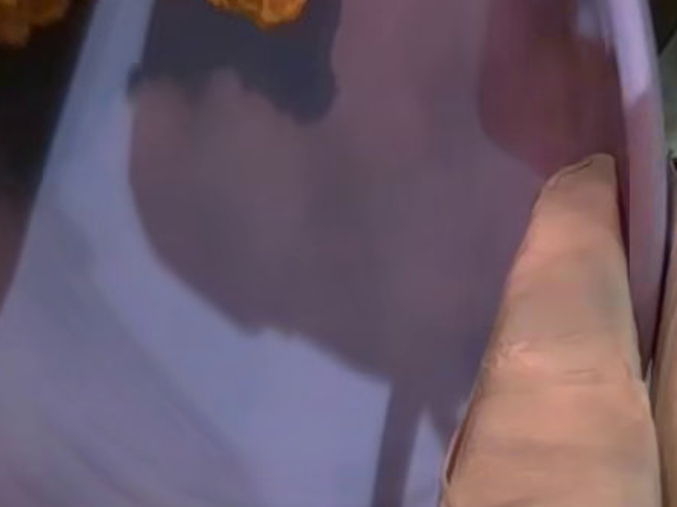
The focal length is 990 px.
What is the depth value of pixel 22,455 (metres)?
Roughly 0.210 m from the viewpoint.
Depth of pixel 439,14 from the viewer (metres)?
0.155 m.
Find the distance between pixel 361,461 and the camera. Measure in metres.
I'd say 0.183 m.
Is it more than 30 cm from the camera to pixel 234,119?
no
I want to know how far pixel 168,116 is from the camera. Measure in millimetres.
Roughly 198 mm from the viewpoint.
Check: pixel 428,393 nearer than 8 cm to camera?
no
